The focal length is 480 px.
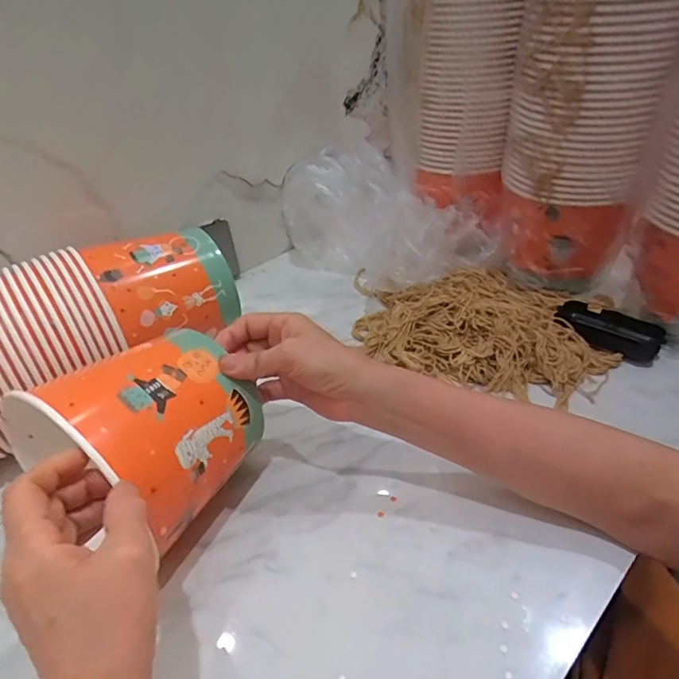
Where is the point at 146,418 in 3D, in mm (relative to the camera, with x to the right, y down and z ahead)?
(-132, 54, 329)

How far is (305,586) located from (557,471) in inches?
8.19

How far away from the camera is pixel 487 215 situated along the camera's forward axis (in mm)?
640

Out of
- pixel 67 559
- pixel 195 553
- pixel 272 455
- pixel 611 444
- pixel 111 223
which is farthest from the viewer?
pixel 111 223

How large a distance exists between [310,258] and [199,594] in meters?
0.49

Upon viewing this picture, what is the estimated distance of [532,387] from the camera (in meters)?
0.51

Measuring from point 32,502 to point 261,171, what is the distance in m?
0.55

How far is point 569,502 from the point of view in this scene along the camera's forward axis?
363mm

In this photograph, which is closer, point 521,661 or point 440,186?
point 521,661

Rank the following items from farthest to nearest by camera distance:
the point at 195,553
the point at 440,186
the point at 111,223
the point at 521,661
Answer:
the point at 440,186
the point at 111,223
the point at 195,553
the point at 521,661

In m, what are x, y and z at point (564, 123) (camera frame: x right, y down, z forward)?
(0.236, -0.227, 0.507)

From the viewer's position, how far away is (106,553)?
0.24 metres

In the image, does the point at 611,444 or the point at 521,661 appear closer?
the point at 521,661

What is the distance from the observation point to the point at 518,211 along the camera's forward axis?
0.59m

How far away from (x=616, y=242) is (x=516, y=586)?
42.2 centimetres

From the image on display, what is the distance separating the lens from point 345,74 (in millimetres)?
748

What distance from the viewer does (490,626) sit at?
0.34 m

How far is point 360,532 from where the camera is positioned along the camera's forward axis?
15.61 inches

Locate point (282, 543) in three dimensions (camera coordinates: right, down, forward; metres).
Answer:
(-0.046, 0.166, 0.393)

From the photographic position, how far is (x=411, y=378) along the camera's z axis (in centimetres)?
37.4

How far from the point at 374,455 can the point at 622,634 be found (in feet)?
1.10

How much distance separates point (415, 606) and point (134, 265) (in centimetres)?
39.7

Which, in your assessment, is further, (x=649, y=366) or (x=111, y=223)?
(x=111, y=223)
